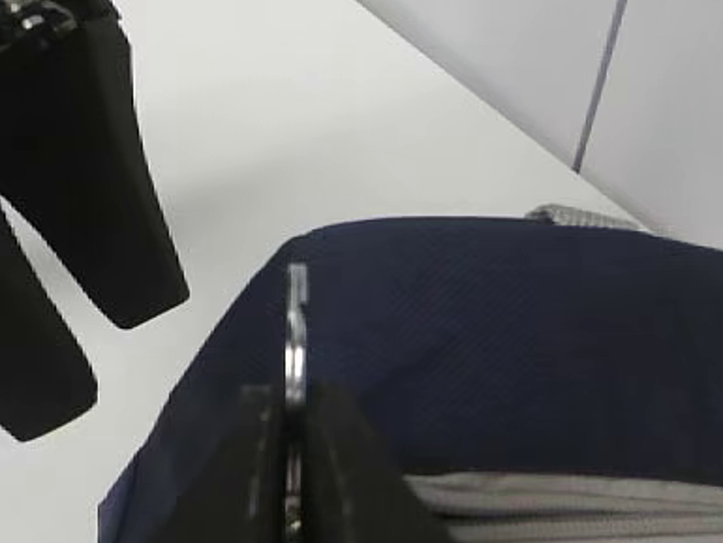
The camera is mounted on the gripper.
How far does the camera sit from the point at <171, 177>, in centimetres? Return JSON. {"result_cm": 57.7}
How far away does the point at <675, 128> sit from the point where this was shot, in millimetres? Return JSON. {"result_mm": 499}
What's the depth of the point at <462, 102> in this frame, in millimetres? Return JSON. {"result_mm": 623}
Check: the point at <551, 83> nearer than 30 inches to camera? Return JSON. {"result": true}
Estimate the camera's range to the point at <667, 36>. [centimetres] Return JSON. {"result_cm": 47.7}
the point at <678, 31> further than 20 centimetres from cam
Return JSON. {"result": true}
